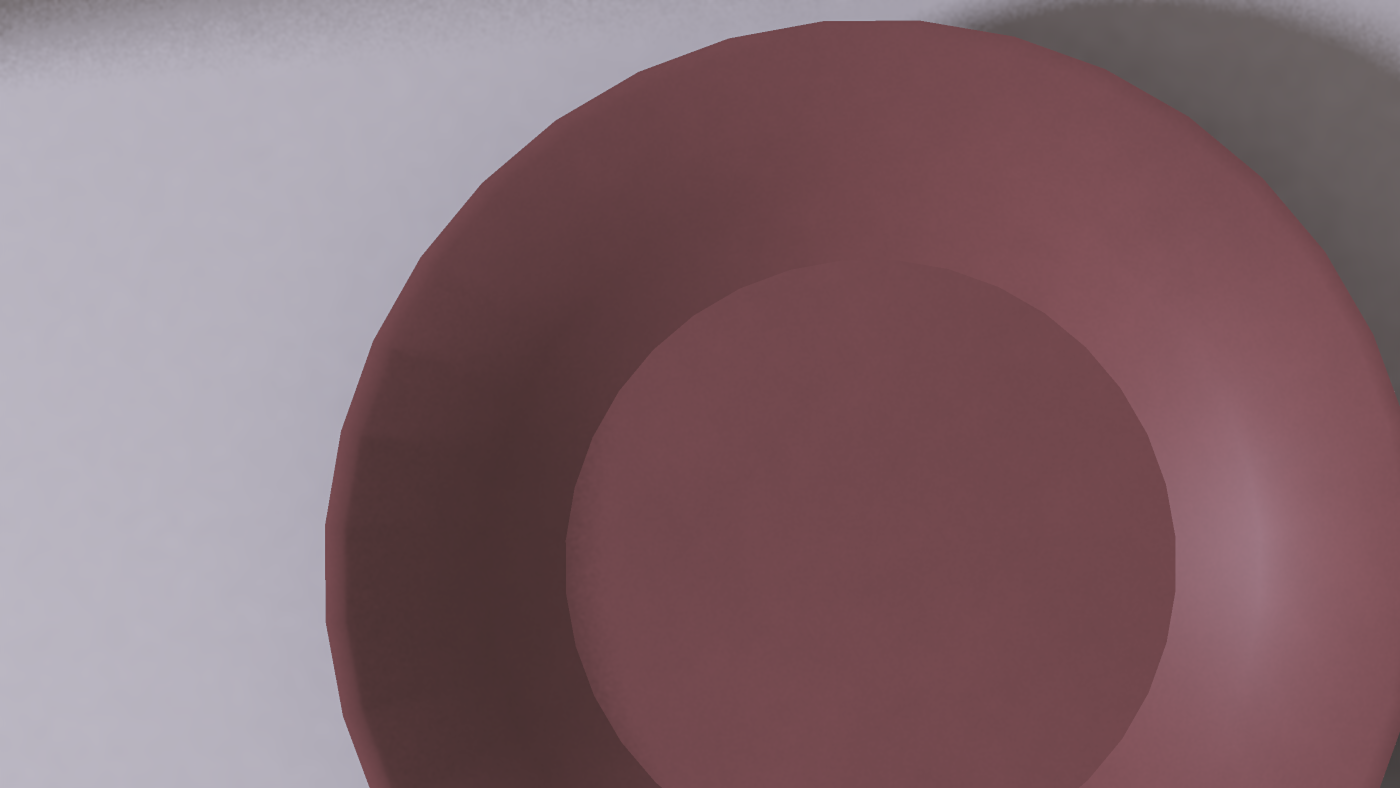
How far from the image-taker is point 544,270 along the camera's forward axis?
0.88 m

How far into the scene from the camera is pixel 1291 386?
882 mm

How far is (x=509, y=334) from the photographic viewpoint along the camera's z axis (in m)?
0.88

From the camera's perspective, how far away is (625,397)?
89.4cm

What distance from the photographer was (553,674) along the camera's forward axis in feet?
2.93

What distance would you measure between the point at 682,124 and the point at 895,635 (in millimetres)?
94

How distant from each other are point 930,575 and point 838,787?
1.54 inches

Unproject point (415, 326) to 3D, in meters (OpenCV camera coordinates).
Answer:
(-0.047, -0.011, 0.876)

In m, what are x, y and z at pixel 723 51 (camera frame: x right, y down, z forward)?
(0.004, -0.057, 0.874)

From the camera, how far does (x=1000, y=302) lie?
89.4 centimetres

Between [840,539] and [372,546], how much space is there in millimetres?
80

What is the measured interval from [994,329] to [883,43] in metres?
0.06

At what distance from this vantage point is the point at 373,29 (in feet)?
2.94

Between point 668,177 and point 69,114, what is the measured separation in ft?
0.34

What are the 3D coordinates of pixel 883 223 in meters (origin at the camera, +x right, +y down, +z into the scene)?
(0.031, -0.029, 0.891)

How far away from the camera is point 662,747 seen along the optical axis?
895 mm

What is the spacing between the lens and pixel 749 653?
2.936ft

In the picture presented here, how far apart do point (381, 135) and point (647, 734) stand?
0.365 feet
